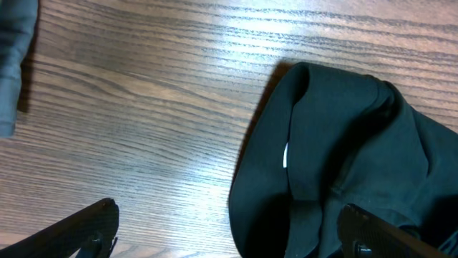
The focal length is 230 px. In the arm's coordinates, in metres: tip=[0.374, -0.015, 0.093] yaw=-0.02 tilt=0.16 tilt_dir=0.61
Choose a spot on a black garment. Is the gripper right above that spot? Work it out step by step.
Black garment: at (373, 153)
Where the gripper would land: (212, 127)
Error right in the image ≈ 0.132 m
Error up in the image ≈ -0.021 m
Image right, in the arm's axes = (cos(yaw), sin(yaw)) = (cos(-0.02), sin(-0.02)) = (1.000, -0.020)
Image up, in the arm's axes = (-sin(yaw), cos(yaw)) = (0.020, 1.000)
Move = error right × image right + error up × image up = 0.132 × (1.000, -0.020) + (-0.021) × (0.020, 1.000) = (0.132, -0.024) m
New position = tip + move = (0.374, -0.015) + (0.132, -0.024) = (0.506, -0.039) m
Length of the move = √(0.132² + (-0.024)²) = 0.134 m
Lined up (within 0.02 m)? 0.134 ≥ 0.02, so no
